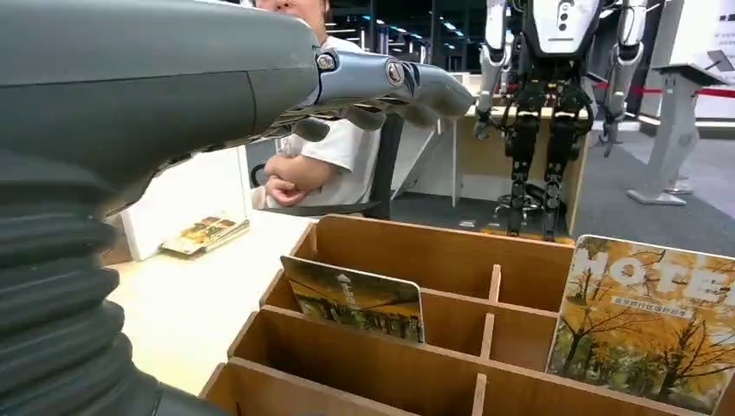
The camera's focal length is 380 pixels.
Looking at this photo, is pixel (473, 274) or pixel (503, 324) farther from where the picture was taken? Pixel (473, 274)
Between pixel (197, 279) and pixel (620, 267), what's closest to the camera? Pixel (620, 267)
Please compare pixel (578, 20) and pixel (660, 332) and say which is nearer to the camera. Pixel (660, 332)
At what distance from the camera does pixel (467, 392) appear? 14.4 centimeters
Compute the norm of the vector from pixel (503, 324) to pixel (473, 274). 3.1 centimeters
Roughly how far is pixel (620, 267) from pixel (197, 279) in the actual scene? 40.3 centimeters
